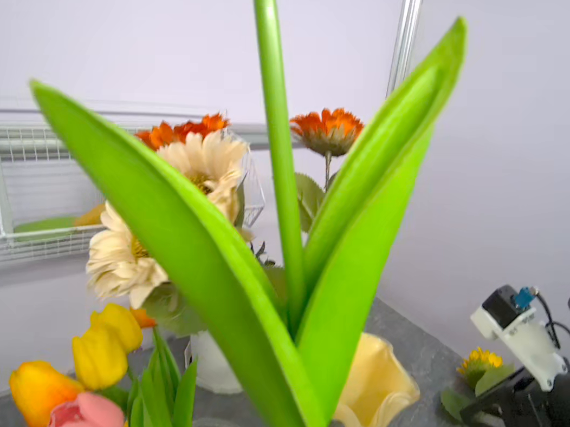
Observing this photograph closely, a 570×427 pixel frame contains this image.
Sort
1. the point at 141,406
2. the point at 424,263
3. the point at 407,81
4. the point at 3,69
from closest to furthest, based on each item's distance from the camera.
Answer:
the point at 407,81 → the point at 141,406 → the point at 3,69 → the point at 424,263

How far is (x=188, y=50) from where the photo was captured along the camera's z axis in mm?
611

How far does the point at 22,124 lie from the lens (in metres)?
0.511

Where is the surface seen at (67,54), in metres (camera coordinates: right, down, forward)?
(-0.295, -0.201, 0.524)

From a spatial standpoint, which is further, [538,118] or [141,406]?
[538,118]

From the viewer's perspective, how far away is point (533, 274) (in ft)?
2.220

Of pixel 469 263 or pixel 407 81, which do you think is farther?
pixel 469 263

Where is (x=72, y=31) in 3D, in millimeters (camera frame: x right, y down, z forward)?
(-286, -229, 519)

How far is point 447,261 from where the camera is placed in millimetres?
829

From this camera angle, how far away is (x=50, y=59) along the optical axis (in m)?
0.515

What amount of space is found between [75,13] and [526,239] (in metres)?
0.820

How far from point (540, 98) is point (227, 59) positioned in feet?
1.829

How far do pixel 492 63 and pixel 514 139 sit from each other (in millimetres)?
148

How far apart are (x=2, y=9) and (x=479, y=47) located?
2.574 feet

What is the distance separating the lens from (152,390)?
0.300 metres

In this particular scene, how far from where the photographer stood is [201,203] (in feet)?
0.241

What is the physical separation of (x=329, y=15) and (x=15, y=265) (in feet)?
2.264

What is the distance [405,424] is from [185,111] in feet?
2.016

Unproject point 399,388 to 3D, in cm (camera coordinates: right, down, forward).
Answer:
(12.0, 17.1, 36.5)

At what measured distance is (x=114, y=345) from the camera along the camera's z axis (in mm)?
276

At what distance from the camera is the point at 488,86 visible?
72.6 cm

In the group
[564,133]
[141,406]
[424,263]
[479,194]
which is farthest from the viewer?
[424,263]

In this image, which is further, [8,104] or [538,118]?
[538,118]
